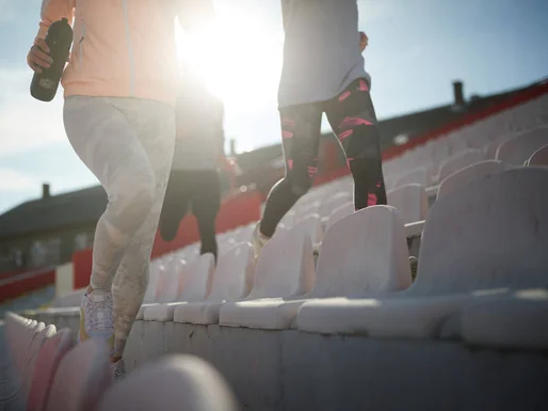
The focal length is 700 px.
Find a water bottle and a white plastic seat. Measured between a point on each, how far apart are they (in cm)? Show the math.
Water bottle: pixel (59, 58), depth: about 203.8 cm
White plastic seat: pixel (344, 267), depth: about 173.0 cm
Gap across the image: about 97.3 cm
Depth gap = 203.8 - 173.0 = 30.8 cm
Total distance = sqrt(gap across the image^2 + depth gap^2) = sqrt(97.3^2 + 30.8^2) = 102.1 cm
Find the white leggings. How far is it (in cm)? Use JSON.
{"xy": [126, 186], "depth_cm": 189.9}
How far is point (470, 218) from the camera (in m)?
1.385
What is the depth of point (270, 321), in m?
1.628
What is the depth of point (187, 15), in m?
2.253
